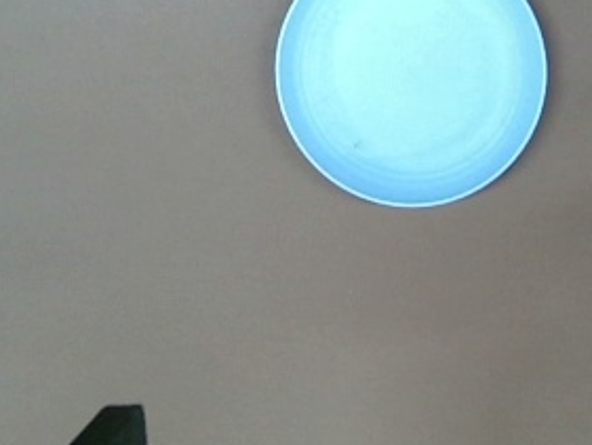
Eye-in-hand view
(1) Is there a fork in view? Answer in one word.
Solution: No
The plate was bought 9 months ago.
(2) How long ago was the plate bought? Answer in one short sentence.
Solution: The plate was bought 9 months ago.
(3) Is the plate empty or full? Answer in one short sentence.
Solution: The plate is empty.
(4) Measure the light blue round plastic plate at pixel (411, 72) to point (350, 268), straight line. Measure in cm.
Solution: 16 cm or so.
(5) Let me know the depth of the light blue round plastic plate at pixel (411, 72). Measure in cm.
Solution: The camera is 60 cm from the light blue round plastic plate at pixel (411, 72).
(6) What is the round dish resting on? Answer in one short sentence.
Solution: The round dish is resting on a plain grey-brown surface.
